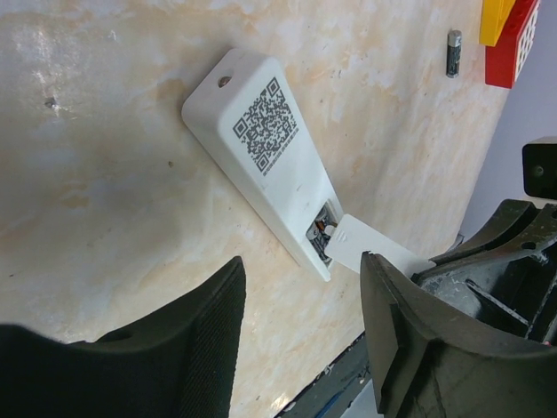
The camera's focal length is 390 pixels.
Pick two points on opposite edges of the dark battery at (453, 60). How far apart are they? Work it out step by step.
True span ~ 4.2 cm
Edges: (452, 77), (455, 30)
Apparent span = sqrt((455 - 452)**2 + (77 - 30)**2) = 47 px
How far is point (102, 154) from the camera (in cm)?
11.5
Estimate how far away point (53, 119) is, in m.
0.101
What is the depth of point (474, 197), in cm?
76.5
